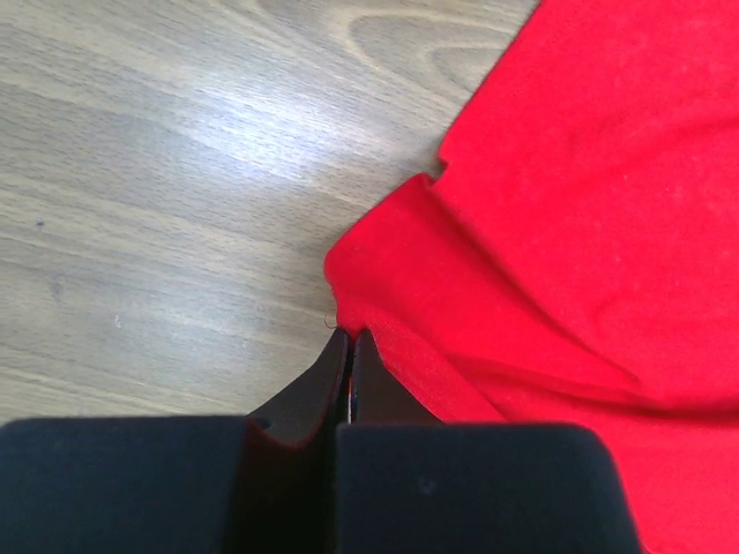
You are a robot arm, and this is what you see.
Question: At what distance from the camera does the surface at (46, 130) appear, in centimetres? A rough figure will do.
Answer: I'd say 17 centimetres.

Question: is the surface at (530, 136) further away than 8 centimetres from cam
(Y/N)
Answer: Y

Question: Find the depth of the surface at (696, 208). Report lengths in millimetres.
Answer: I'd say 203 millimetres.

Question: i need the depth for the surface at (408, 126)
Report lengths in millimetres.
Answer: Estimated at 183 millimetres.

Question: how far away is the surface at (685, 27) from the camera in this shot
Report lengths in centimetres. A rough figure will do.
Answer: About 19 centimetres.

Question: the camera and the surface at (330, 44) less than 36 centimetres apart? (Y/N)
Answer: Y

